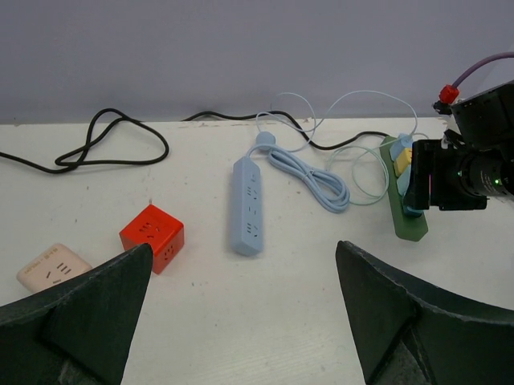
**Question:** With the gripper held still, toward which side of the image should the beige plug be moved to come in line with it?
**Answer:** Right

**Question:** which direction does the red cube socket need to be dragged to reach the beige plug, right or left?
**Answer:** Left

